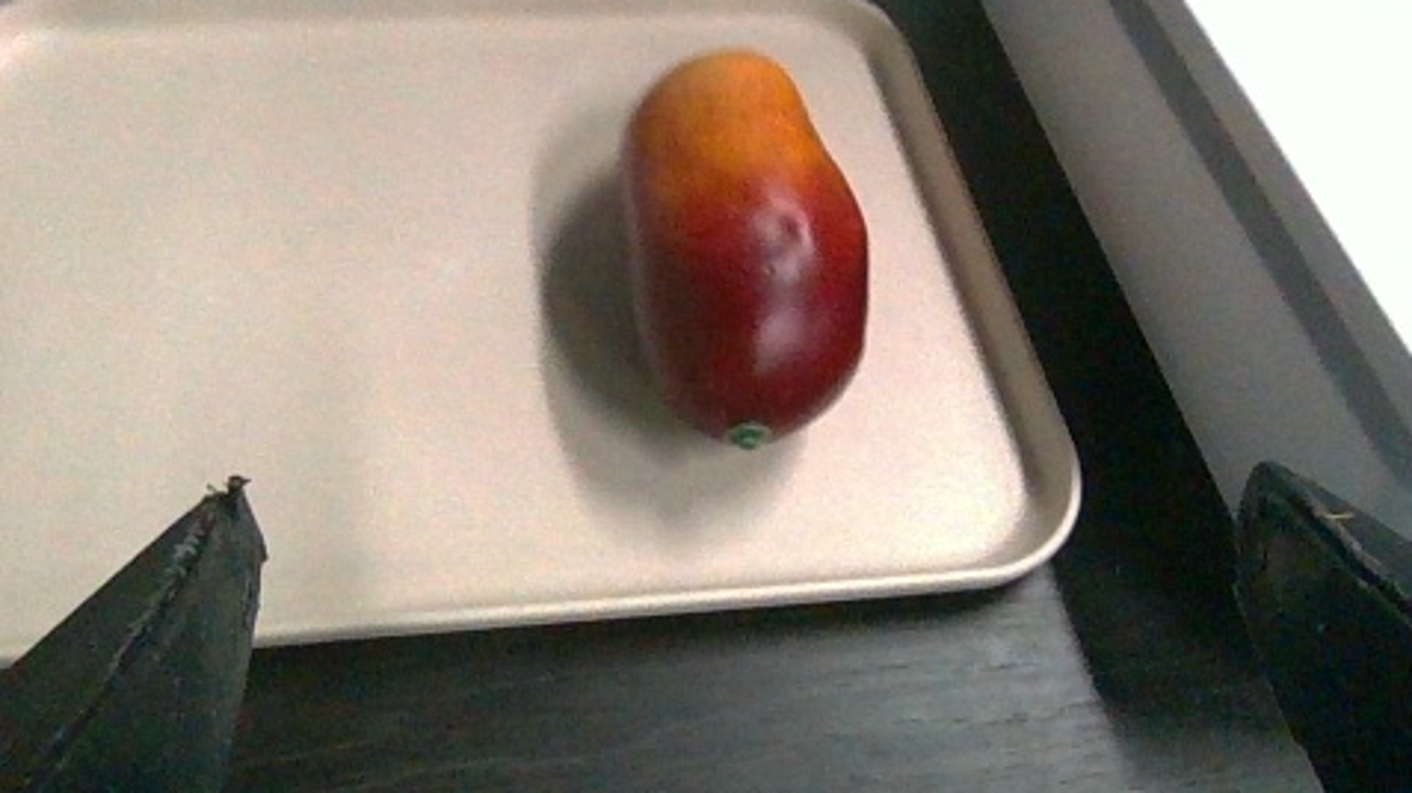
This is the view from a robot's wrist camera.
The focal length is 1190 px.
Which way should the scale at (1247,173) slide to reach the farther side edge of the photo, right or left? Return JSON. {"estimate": "left"}
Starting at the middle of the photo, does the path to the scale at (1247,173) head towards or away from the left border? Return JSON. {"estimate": "away from"}
